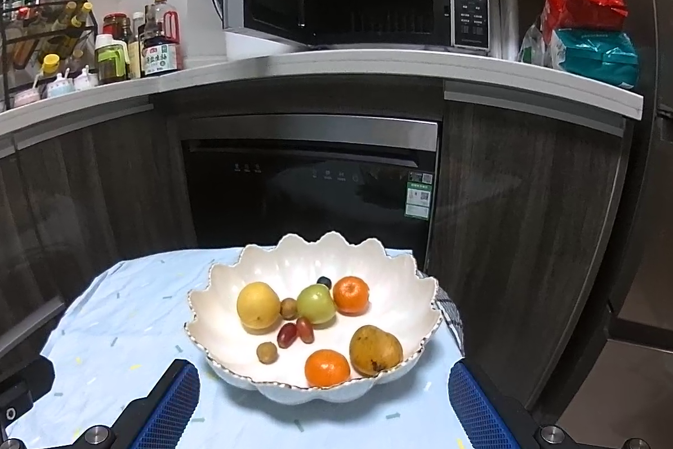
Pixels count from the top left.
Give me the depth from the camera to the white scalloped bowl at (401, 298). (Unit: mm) 430 millimeters
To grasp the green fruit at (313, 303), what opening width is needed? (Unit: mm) 43 millimeters
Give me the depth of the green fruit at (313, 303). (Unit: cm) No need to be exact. 41 centimeters
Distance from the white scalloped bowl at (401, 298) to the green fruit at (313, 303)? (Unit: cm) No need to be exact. 11 centimeters
